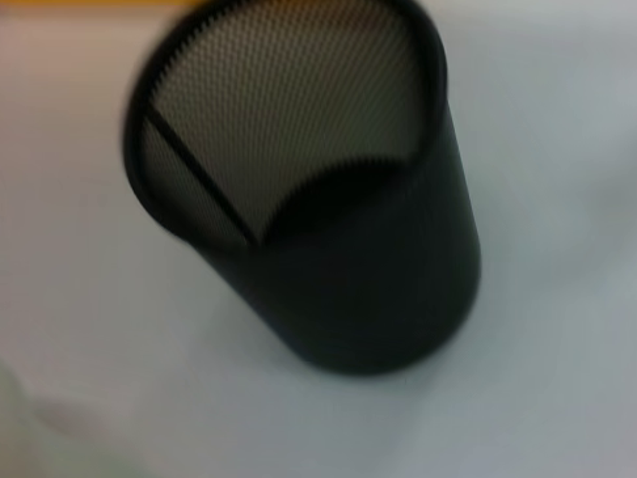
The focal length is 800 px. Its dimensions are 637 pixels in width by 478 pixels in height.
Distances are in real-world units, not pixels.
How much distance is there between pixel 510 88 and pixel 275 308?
13.9cm

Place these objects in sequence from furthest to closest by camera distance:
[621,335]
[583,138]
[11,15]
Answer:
[11,15] → [583,138] → [621,335]

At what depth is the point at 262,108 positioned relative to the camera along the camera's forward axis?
0.830ft

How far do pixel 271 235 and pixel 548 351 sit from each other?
106 mm

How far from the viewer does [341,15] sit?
0.220m

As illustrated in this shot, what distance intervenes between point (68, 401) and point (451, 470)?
0.142m

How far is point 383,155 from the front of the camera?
0.942ft

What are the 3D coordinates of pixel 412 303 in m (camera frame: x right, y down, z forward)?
(0.027, 0.019, 0.232)

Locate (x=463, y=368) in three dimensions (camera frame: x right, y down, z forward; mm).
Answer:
(47, 43, 264)

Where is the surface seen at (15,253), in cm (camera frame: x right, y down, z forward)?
(-12.6, 0.6, 33.4)

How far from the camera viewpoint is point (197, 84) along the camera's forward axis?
0.228 metres

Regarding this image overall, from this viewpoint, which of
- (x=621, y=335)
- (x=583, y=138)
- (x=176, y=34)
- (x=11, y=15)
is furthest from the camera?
(x=11, y=15)

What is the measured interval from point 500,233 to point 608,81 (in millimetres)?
71

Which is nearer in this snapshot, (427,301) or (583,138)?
(427,301)

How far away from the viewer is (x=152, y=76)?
8.42 inches

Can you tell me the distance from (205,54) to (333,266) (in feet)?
0.249

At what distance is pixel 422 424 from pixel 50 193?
0.188 metres

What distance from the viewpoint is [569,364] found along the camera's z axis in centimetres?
25.6

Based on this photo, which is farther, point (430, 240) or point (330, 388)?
point (330, 388)

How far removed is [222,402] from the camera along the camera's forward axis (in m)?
0.282

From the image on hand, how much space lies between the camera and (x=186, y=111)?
0.229 m

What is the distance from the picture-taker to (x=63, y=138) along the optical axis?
1.158 feet

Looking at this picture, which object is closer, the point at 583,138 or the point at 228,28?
the point at 228,28
